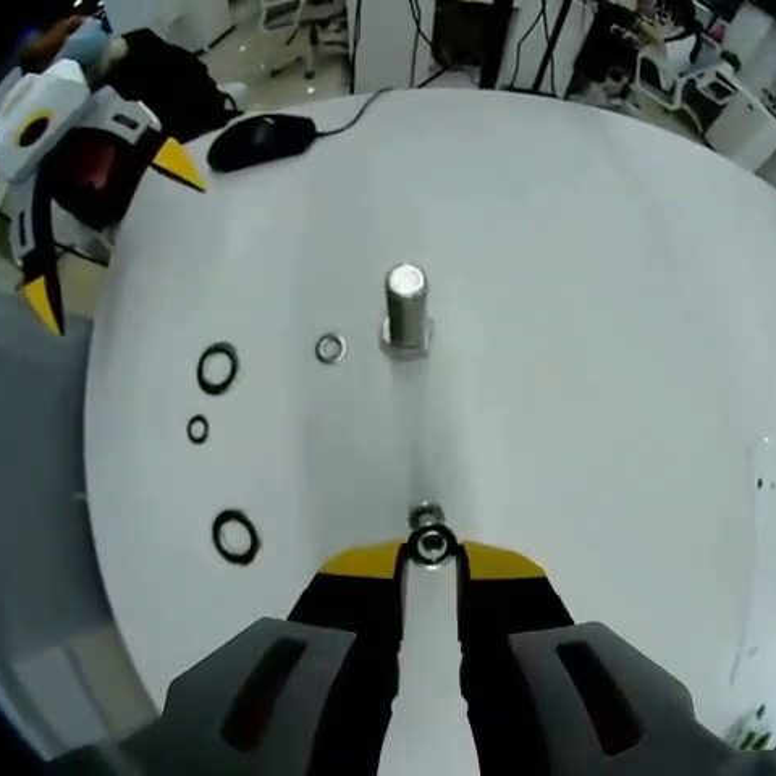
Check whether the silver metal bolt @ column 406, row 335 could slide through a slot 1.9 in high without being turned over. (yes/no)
no
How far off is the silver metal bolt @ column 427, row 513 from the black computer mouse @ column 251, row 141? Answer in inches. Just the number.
13.3
